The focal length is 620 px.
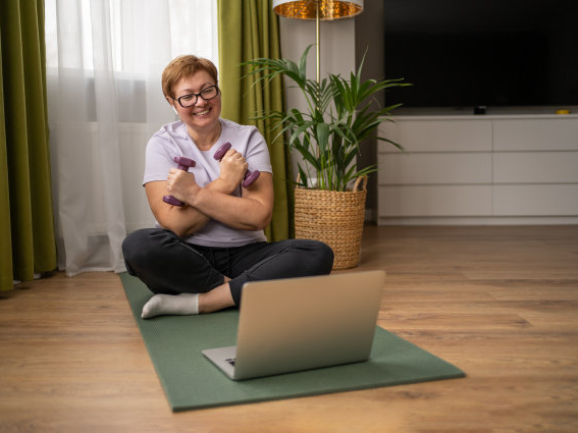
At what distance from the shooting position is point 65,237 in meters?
2.70

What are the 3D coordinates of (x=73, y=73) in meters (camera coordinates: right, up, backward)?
(-0.94, 0.63, -2.72)

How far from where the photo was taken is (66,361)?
1517mm

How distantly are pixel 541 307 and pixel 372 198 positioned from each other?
2787mm

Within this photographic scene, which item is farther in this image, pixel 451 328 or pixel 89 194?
pixel 89 194

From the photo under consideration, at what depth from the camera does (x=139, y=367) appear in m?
1.47

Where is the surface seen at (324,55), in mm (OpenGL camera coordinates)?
(196, 885, -3404)

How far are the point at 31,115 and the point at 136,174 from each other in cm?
57

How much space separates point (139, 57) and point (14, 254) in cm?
106

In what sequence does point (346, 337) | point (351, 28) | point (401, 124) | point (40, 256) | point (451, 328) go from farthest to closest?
point (401, 124), point (351, 28), point (40, 256), point (451, 328), point (346, 337)

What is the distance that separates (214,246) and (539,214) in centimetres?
303

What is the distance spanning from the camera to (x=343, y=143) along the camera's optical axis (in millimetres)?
2765

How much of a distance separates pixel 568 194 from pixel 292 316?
3592 mm

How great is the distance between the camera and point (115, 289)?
2.37 meters

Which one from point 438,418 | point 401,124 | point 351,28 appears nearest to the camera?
point 438,418

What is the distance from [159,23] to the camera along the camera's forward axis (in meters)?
2.89

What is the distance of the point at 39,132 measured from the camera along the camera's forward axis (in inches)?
99.5

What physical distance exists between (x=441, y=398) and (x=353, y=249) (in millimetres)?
1546

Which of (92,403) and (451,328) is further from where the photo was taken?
(451,328)

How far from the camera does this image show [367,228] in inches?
165

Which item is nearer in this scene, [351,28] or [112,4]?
[112,4]

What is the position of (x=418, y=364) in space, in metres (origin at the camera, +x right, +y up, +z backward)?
(0.30, -0.34, -1.43)

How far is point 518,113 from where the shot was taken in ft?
15.2
